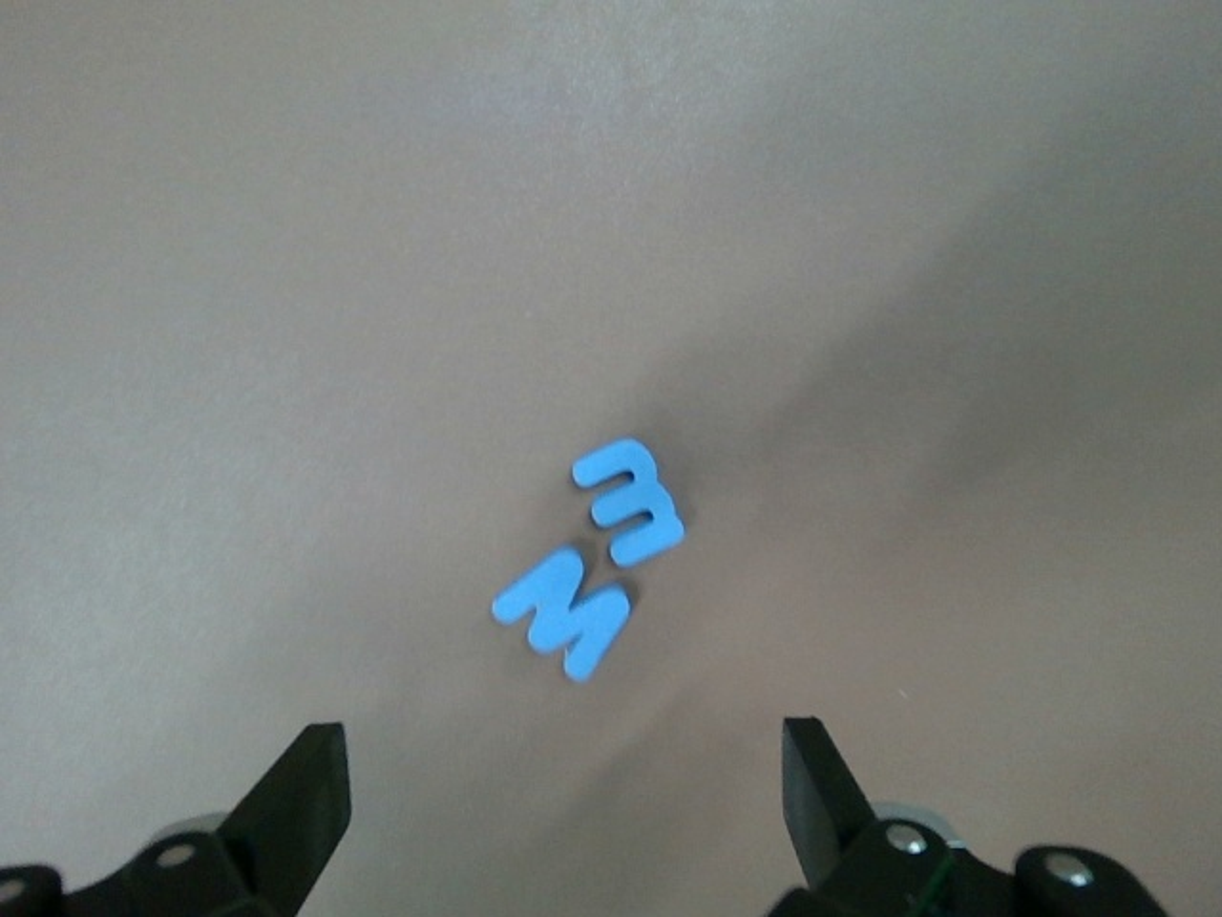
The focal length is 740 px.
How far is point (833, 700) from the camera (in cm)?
25.1
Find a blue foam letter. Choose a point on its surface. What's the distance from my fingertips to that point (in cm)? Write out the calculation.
Where the fingertips would meet: at (566, 730), depth ≈ 16.4 cm
Blue foam letter: at (583, 625), depth ≈ 23.2 cm
Ahead = object depth − fingertip depth = 23.2 − 16.4 = 6.8 cm
Right of the fingertips ≈ 0.1 cm
Down from the fingertips ≈ -0.8 cm
Straight-line distance = √(ahead² + right² + down²) = √(6.8² + 0.1² + (-0.8)²) = 6.8 cm
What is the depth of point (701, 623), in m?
0.243
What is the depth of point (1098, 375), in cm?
23.7
